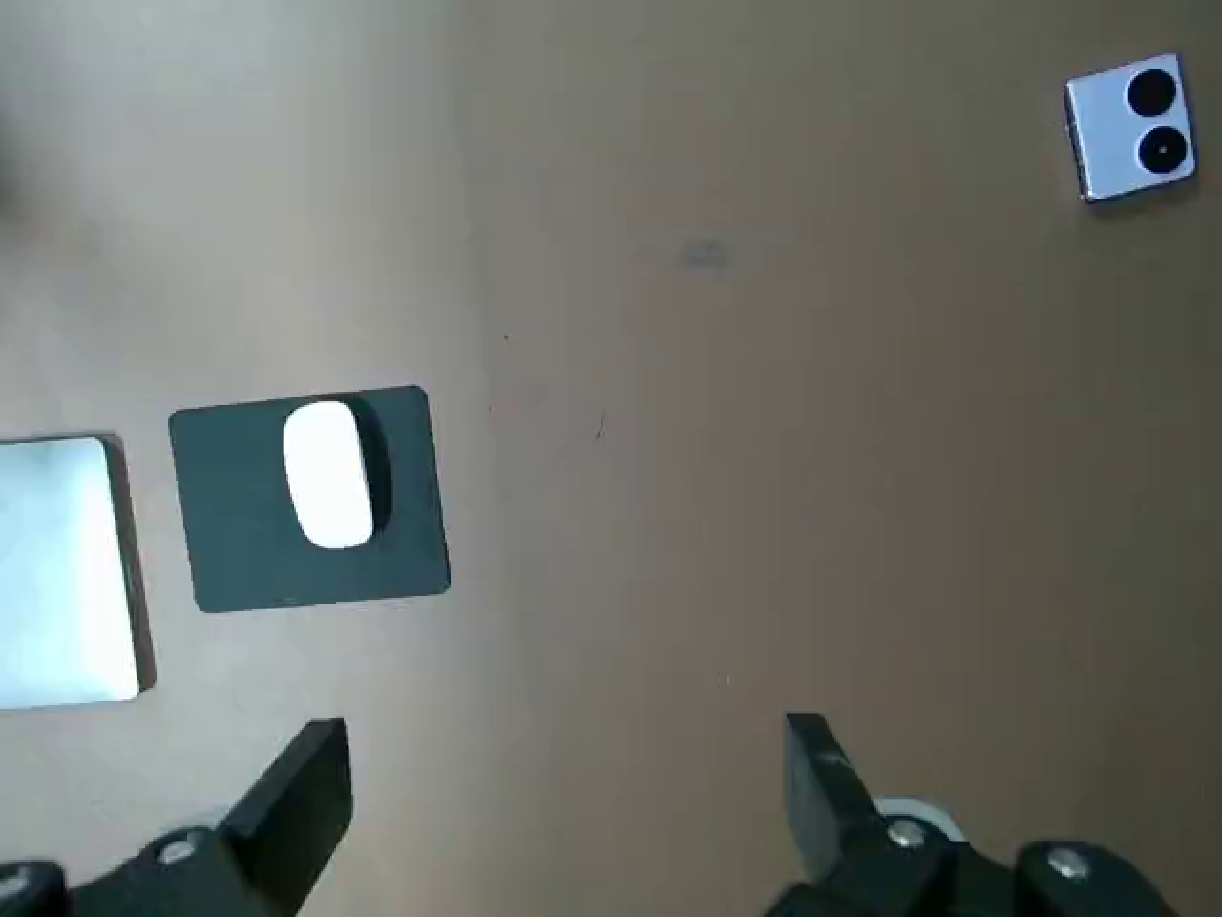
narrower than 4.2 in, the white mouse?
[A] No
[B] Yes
B
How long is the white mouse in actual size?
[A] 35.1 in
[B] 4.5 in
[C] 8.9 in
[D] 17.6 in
B
